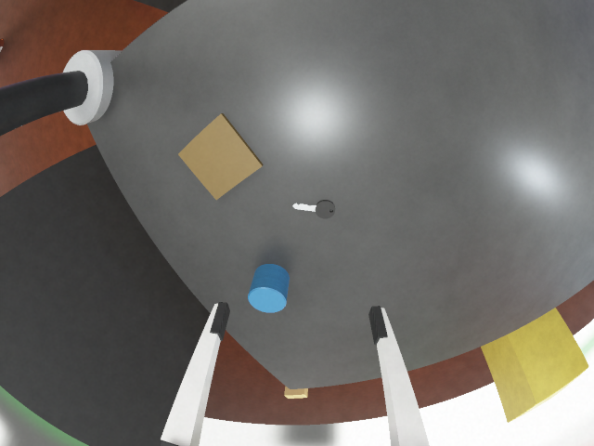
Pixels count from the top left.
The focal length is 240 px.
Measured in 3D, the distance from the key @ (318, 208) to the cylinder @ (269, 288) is ten centimetres.
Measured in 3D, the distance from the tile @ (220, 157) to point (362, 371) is forty-eight centimetres.
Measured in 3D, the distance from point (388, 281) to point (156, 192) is thirty centimetres.
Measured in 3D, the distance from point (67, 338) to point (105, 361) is ten centimetres.
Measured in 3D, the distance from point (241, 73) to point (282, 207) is fourteen centimetres.
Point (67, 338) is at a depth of twenty-eight centimetres.
